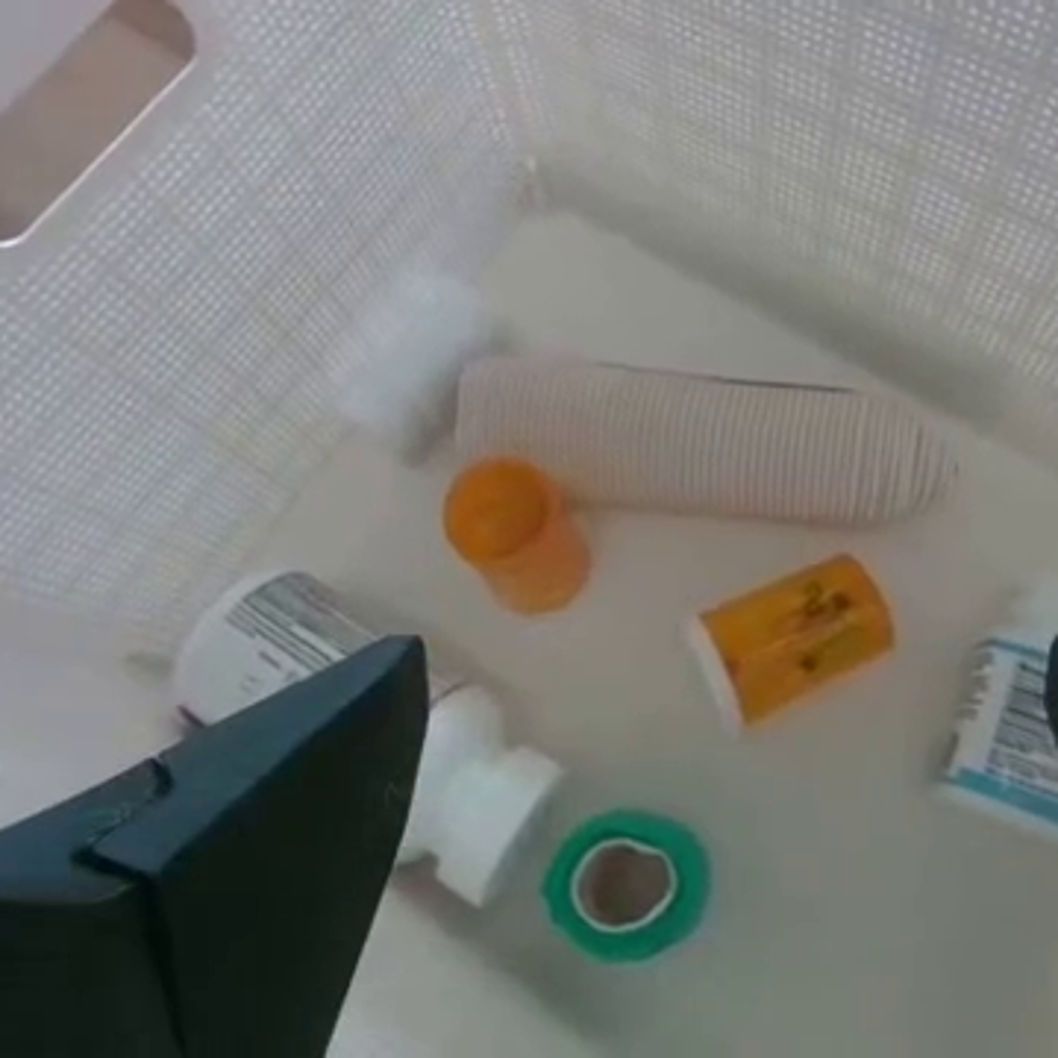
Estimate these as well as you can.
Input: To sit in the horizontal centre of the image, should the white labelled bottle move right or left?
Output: Right.
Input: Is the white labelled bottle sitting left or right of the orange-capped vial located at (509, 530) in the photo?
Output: Left.
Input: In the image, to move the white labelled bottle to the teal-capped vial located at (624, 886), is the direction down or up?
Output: Down.
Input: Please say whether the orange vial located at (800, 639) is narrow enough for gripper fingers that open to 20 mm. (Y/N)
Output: N.
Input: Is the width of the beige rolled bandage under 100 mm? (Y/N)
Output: Y.
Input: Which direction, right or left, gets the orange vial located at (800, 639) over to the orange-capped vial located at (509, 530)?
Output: Left.
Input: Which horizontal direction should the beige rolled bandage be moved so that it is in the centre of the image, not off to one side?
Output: Left.
